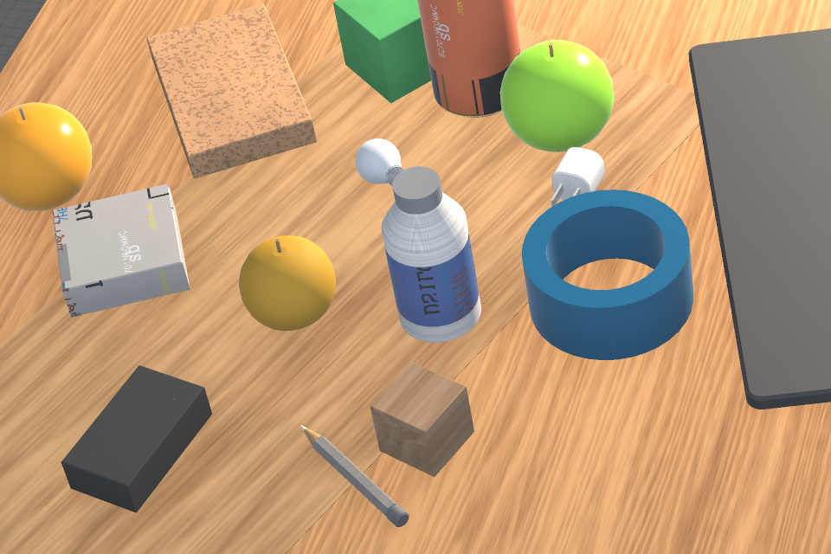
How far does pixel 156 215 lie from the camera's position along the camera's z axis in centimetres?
164.1

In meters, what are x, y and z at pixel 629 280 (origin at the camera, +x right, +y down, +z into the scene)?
(0.140, 0.003, 1.575)

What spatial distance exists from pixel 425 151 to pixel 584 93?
132mm

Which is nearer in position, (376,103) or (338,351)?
(338,351)

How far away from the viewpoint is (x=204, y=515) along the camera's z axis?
4.861 ft

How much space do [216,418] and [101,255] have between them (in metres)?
0.158

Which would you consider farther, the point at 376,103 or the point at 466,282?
the point at 376,103

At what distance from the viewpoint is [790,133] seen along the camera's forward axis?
1636 mm

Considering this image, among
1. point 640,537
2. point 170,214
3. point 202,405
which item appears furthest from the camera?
point 170,214

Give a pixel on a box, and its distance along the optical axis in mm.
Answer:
(230, 91), 1732 mm

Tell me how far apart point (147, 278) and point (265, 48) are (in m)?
0.237

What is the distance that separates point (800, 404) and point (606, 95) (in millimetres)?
279

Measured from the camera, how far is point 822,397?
4.831ft

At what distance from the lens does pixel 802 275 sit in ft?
5.053

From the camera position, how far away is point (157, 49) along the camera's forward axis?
1777mm

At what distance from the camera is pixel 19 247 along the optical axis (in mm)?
1679

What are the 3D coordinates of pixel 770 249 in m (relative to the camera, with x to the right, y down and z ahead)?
(0.231, -0.018, 1.561)

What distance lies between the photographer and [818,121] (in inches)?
64.59
